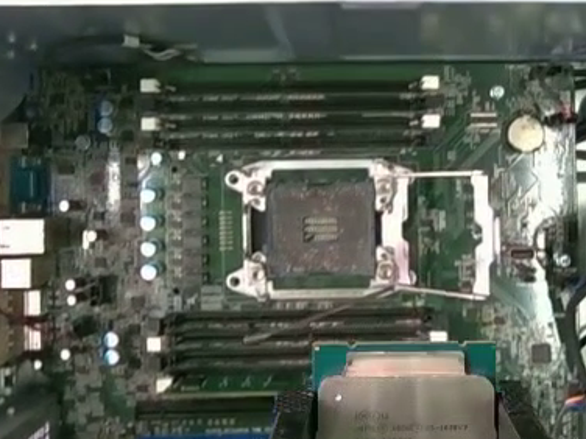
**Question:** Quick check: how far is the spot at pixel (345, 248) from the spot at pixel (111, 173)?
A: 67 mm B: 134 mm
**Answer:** B

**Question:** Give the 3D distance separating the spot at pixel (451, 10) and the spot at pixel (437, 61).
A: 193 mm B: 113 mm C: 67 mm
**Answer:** B

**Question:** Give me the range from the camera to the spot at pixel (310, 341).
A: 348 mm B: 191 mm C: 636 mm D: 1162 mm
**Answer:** A

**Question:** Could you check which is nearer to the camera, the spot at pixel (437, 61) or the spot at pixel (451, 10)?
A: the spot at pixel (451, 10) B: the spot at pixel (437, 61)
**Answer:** A

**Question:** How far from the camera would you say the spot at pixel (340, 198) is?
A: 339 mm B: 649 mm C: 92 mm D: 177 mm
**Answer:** A

